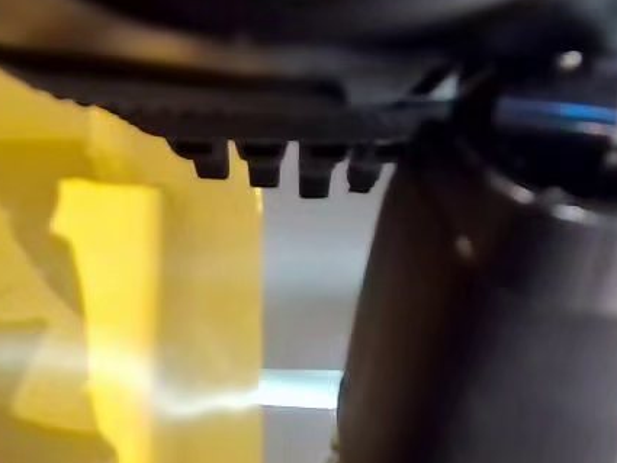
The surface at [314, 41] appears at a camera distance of 52 mm.
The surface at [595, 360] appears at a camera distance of 49 mm.
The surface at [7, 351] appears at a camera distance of 112 mm.
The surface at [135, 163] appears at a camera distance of 180 mm.
